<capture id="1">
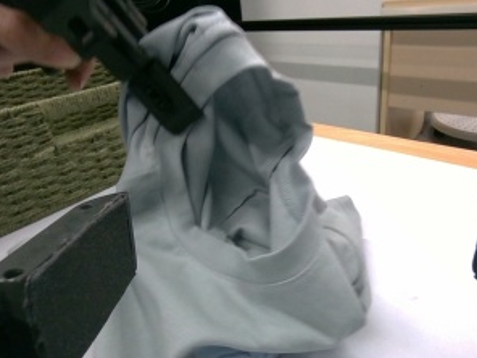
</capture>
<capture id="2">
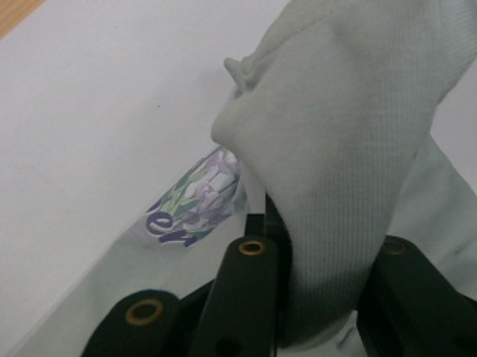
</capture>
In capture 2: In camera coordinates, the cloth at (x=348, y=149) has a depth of 6.7 cm.
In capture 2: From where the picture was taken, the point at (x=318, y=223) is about 7.1 cm away.
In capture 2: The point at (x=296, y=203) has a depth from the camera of 7.5 cm.
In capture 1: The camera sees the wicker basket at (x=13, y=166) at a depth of 37.4 cm.
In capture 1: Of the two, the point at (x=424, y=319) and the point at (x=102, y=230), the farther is the point at (x=424, y=319).
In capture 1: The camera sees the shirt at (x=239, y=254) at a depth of 19.5 cm.
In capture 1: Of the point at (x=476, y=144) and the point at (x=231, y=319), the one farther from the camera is the point at (x=476, y=144).
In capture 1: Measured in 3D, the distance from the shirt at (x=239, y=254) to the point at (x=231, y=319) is 3.4 cm.
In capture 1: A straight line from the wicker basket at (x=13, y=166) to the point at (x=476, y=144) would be 196.2 cm long.
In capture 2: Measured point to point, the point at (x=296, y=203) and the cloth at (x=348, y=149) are 1.7 cm apart.
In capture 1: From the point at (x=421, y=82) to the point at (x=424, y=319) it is 136.7 cm.
